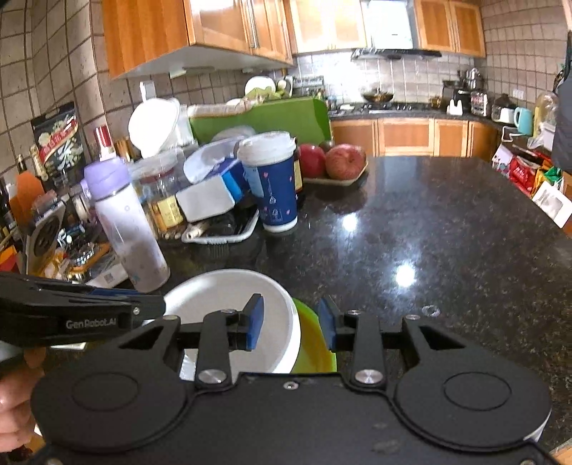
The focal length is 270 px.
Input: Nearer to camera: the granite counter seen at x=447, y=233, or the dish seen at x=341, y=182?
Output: granite counter
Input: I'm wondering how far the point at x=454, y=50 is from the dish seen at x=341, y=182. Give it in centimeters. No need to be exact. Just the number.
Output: 288
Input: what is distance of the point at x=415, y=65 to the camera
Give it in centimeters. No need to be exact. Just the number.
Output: 245
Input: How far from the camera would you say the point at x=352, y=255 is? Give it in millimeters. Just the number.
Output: 373
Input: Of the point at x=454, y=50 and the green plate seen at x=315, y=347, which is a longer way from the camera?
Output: point at x=454, y=50
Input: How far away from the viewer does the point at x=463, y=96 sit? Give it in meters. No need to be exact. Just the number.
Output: 2.21
